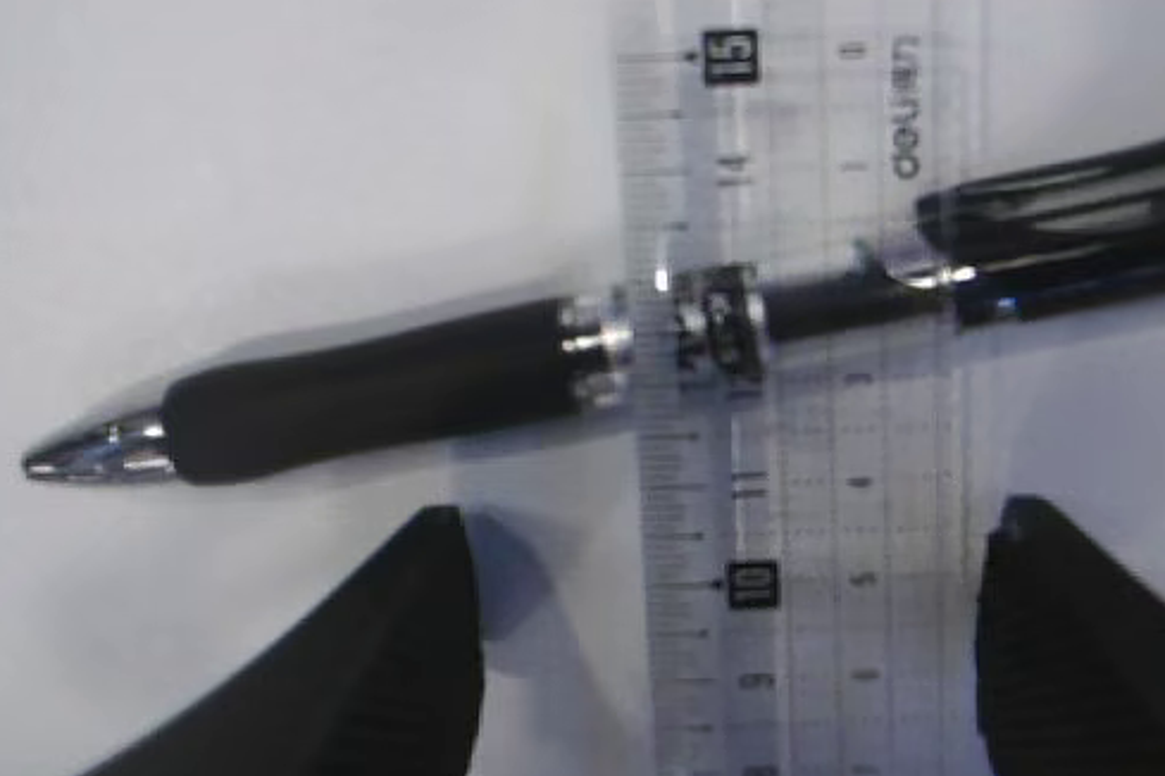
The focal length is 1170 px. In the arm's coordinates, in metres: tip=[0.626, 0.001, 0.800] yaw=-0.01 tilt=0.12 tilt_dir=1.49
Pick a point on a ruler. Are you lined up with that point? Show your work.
Ruler: at (796, 96)
Where the gripper would land: (724, 535)
Offset right in the image: about 0.008 m
Offset up in the image: about 0.044 m
Image right, in the arm's axes = (cos(yaw), sin(yaw)) = (cos(-0.01), sin(-0.01)) = (1.000, -0.010)
Image up, in the arm's axes = (-sin(yaw), cos(yaw)) = (0.010, 1.000)
Move = offset right * image right + offset up * image up = 0.008 * (1.000, -0.010) + 0.044 * (0.010, 1.000) = (0.008, 0.044) m
New position = tip + move = (0.626, 0.001) + (0.008, 0.044) = (0.634, 0.045) m
Distance to move = sqrt(0.008^2 + 0.044^2) = 0.045 m
Lined up (within 0.02 m)? 0.045 >= 0.02, so no
